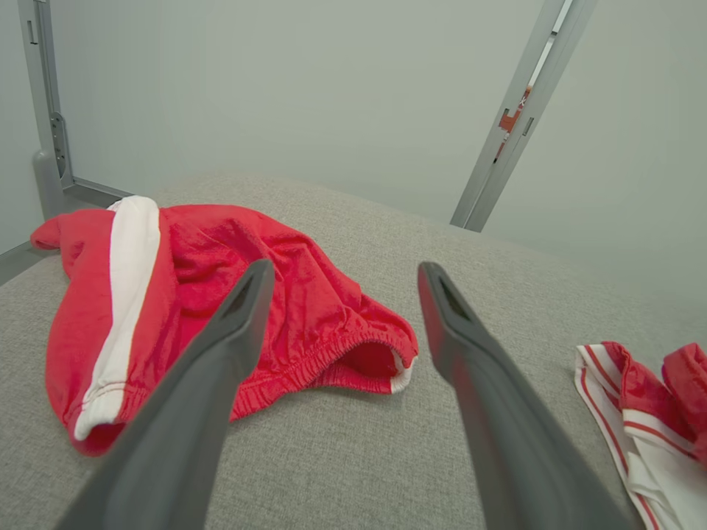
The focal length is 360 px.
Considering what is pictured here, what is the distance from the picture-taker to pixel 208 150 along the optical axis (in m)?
0.807

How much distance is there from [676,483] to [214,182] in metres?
0.495

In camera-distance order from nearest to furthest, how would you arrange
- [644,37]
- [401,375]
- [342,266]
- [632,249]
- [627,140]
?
[401,375]
[342,266]
[644,37]
[627,140]
[632,249]

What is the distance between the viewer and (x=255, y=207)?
397 millimetres

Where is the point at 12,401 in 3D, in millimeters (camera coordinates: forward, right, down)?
(175, -180, 73)

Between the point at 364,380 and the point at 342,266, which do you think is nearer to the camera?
the point at 364,380

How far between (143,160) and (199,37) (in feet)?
1.075

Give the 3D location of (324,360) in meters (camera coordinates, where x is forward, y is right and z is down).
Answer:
(0.209, -0.017, 0.055)

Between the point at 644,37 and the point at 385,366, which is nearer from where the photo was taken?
the point at 385,366

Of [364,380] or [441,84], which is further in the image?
[441,84]

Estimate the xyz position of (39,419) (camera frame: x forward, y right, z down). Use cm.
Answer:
(17.2, -16.1, 8.0)

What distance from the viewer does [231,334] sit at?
0.076 m

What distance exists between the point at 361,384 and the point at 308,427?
1.53 inches

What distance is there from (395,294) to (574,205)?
61.9 centimetres

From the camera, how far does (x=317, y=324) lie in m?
0.222

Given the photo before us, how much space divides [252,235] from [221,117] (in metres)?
0.648

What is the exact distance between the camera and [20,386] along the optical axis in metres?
0.181

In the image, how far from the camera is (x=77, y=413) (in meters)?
0.152

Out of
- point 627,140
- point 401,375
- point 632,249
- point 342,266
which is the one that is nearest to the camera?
point 401,375

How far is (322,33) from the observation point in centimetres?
65.8

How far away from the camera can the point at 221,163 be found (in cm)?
81.7

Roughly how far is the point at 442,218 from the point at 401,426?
25.34 inches

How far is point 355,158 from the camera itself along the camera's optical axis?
0.769 meters
